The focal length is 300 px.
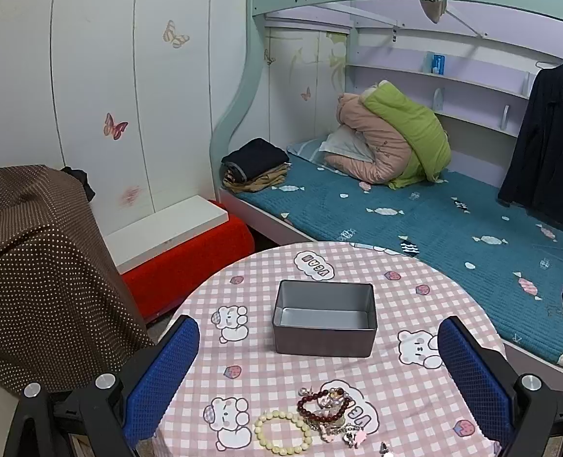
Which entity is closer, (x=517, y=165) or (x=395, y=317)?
(x=395, y=317)

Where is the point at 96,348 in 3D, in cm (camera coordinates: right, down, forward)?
(-48.8, 30.1, 62.2)

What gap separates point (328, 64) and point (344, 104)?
0.520 m

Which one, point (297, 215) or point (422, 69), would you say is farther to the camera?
point (422, 69)

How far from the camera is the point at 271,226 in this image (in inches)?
54.18

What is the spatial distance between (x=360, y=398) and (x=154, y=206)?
1.396 metres

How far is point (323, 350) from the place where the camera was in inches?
15.77

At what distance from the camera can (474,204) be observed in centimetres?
134.1

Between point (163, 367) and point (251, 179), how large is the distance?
1.424 meters

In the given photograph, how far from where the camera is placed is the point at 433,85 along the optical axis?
5.144 feet

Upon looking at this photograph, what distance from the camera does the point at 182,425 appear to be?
318 mm

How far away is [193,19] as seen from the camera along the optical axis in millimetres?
1162

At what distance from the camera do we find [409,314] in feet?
1.510

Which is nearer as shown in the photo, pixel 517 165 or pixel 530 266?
pixel 530 266

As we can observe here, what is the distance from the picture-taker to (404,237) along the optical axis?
1125 mm

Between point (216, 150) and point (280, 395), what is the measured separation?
1.411 metres

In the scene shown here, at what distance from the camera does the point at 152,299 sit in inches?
48.18

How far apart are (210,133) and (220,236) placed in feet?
1.870

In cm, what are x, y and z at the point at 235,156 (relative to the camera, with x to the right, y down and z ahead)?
(-24.4, -37.1, 152.1)

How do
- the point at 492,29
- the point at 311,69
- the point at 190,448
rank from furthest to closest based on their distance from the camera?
the point at 311,69 > the point at 492,29 > the point at 190,448

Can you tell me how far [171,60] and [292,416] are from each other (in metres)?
1.463

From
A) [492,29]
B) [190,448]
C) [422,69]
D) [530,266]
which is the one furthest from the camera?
[422,69]

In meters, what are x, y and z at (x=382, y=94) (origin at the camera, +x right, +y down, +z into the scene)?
(0.528, -0.735, 1.444)
